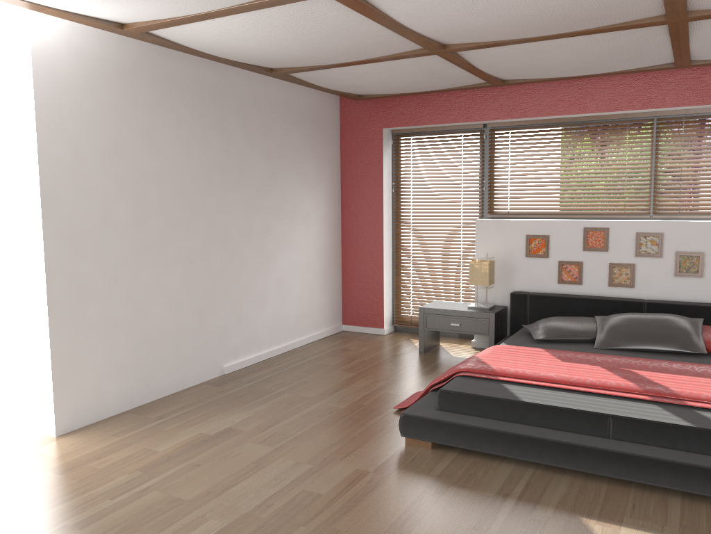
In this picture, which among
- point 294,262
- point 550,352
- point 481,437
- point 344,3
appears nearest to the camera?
point 344,3

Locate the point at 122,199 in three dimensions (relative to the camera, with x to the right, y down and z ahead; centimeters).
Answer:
(-152, -44, 403)

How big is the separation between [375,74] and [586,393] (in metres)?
2.75

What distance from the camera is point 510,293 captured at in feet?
17.8

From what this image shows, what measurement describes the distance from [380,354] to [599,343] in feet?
6.29

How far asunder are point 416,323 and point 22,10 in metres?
4.37

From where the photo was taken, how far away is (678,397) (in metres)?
3.25

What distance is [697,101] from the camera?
4.83 m

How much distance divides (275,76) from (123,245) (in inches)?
71.1

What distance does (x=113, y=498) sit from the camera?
2916mm

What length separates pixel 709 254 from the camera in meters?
4.81

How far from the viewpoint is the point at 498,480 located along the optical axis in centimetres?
306

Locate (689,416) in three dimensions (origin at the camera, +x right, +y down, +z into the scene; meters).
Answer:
(1.66, 0.74, 3.05)

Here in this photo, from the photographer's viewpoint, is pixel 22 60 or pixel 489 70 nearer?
pixel 22 60

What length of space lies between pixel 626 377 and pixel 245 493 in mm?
2226

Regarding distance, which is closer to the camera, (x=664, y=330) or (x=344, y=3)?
(x=344, y=3)

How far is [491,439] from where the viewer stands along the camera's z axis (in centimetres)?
324

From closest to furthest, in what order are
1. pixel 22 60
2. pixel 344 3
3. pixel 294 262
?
1. pixel 344 3
2. pixel 22 60
3. pixel 294 262

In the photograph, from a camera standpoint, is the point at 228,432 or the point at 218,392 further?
the point at 218,392

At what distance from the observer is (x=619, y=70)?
15.7ft

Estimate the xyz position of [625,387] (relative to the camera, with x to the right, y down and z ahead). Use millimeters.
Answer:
(1484, 663, 3388)

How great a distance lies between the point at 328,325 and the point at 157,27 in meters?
3.61

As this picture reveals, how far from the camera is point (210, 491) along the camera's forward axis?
297 centimetres
